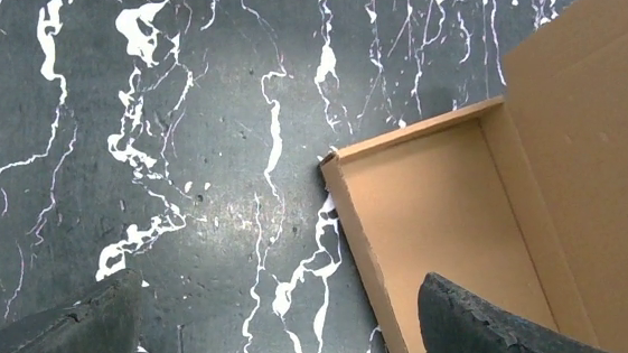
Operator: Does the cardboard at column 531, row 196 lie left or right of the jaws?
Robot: right
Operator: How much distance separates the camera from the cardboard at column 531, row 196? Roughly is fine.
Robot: about 33 cm
